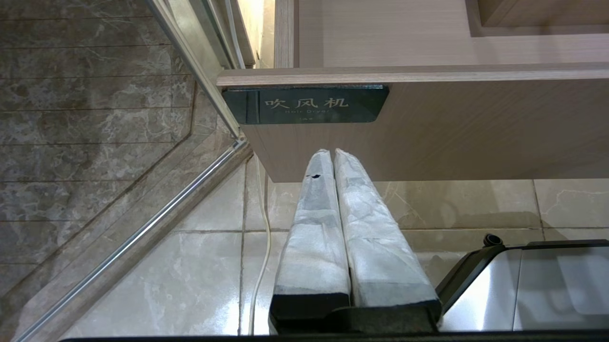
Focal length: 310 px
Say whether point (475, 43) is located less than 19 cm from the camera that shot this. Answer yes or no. No.
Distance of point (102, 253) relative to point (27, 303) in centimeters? It comes to 14.5 cm.
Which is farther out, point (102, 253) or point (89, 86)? It's point (89, 86).
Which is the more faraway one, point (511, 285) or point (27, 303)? The more distant is point (27, 303).
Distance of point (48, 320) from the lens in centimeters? The depth is 51.0 cm.
